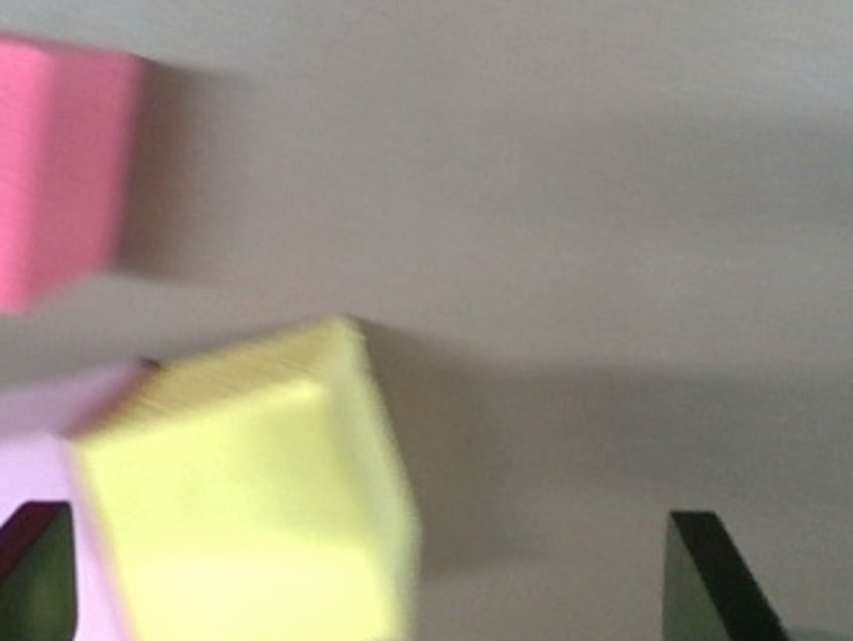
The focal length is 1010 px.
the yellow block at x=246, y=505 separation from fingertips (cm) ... 7.0
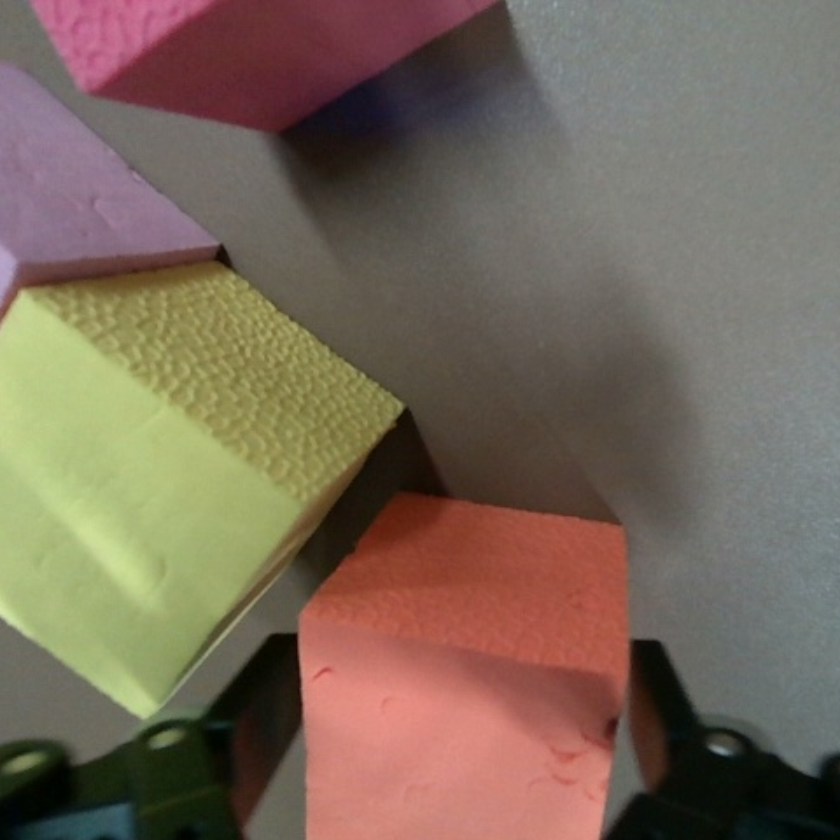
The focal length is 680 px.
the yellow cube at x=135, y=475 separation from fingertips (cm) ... 9.0
